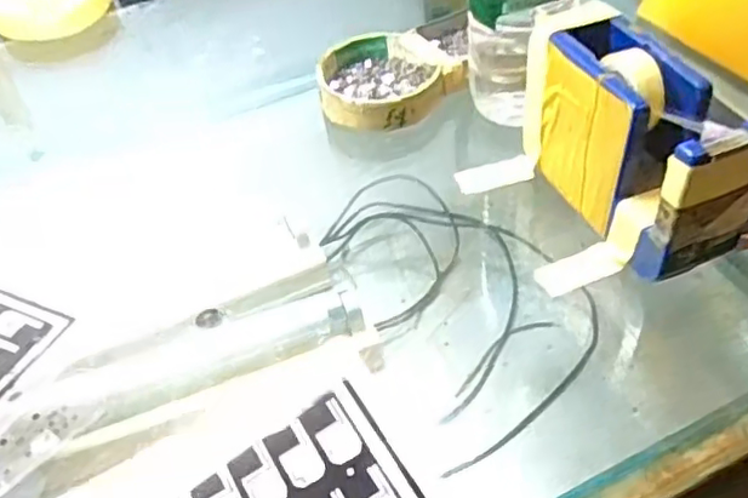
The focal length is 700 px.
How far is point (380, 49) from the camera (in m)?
0.453
